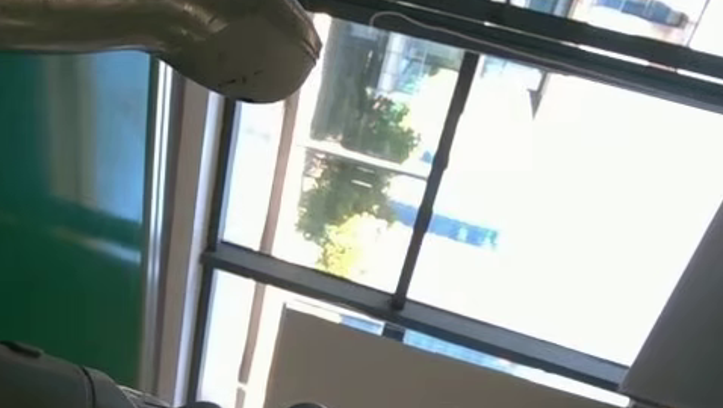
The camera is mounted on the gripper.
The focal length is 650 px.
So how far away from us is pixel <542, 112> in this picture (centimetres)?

Close to 231.5 centimetres.

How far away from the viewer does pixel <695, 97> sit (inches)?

Its depth is about 85.9 inches.

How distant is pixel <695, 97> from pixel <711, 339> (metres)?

Looks like 0.805 metres.

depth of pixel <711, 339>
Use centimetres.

About 226.8 centimetres from the camera.

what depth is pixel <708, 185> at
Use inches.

That's 89.2 inches.

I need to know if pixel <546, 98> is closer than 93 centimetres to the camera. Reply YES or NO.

NO

